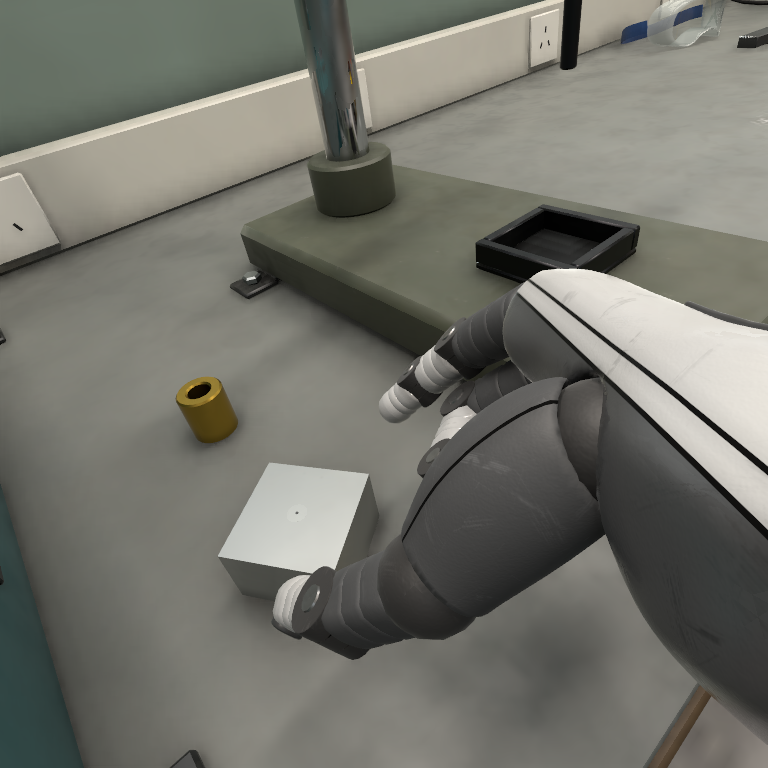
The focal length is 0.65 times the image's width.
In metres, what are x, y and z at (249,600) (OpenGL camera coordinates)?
(-0.057, -0.091, -0.213)

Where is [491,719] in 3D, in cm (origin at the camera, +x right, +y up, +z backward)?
(3.6, -11.1, -16.8)

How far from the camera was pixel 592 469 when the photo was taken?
79 millimetres

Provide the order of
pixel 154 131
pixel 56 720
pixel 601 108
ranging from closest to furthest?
pixel 56 720 < pixel 154 131 < pixel 601 108

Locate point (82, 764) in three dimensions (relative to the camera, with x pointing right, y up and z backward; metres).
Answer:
(-0.103, -0.130, -0.173)

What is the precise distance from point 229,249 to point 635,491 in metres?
0.500

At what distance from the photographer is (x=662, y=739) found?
0.158 metres

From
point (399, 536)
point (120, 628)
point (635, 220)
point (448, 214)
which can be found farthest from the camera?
point (448, 214)

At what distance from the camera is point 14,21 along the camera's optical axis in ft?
1.659

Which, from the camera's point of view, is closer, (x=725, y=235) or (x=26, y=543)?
(x=26, y=543)

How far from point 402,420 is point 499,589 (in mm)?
114

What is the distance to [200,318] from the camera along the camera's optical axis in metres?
0.406

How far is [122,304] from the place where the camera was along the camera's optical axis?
446 mm

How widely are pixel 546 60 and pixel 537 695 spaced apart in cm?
105.8

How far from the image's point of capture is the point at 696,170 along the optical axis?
48.8cm

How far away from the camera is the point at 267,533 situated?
202 millimetres

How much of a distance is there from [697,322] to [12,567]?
275mm

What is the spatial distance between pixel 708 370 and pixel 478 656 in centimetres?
15.5

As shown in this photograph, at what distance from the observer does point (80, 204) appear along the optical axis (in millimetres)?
558

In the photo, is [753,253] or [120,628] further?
[753,253]

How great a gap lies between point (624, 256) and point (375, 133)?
58.0 cm

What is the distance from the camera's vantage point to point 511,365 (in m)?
0.158

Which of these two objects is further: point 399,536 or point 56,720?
point 56,720
